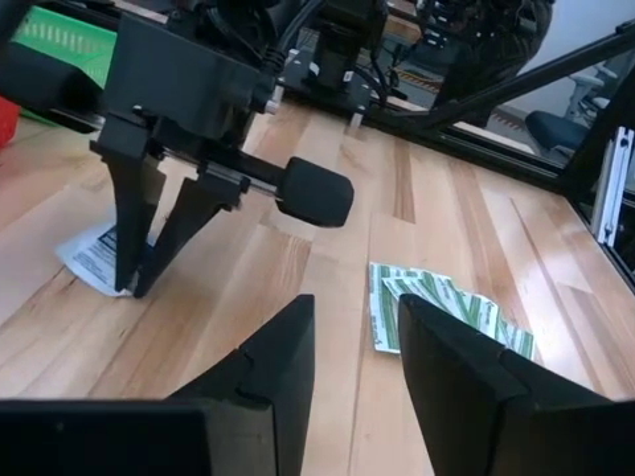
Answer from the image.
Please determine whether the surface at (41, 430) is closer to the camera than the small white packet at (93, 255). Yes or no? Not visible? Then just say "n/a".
Yes.
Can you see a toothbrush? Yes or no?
No.
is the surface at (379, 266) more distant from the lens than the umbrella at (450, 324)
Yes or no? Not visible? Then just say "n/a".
n/a
